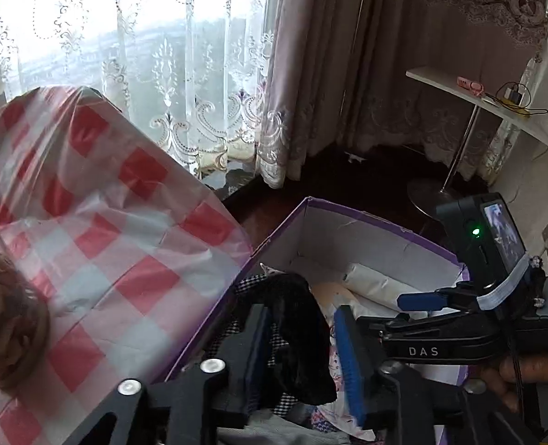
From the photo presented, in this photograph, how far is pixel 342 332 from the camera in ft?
0.320

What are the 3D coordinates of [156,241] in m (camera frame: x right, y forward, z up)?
(-0.137, 0.308, -0.021)

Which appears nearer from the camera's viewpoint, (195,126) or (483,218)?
(483,218)

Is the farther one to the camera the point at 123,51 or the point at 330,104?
the point at 330,104

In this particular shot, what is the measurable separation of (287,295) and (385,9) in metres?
1.611

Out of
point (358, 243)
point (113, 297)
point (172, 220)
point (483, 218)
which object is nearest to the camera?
point (483, 218)

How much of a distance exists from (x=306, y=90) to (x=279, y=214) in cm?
56.8

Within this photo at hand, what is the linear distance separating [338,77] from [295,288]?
1450 mm

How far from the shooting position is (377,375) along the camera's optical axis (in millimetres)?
70

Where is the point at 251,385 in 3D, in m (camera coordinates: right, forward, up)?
(-0.007, 0.071, -0.046)

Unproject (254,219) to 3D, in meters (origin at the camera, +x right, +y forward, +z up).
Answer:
(-0.086, 1.270, 0.013)

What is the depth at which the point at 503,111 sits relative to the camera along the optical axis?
80.9cm

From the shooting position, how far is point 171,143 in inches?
36.92

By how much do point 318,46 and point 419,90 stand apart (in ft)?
2.637

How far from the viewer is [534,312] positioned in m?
0.114

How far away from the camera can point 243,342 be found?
8.8 centimetres

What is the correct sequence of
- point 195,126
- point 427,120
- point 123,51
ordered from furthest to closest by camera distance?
point 427,120, point 195,126, point 123,51

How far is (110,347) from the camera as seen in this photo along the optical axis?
0.216m

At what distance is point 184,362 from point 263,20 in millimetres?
1171

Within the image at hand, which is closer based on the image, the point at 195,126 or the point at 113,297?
the point at 113,297

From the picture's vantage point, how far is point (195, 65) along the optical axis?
0.862m

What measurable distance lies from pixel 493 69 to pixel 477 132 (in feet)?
1.388

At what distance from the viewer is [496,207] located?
151 mm
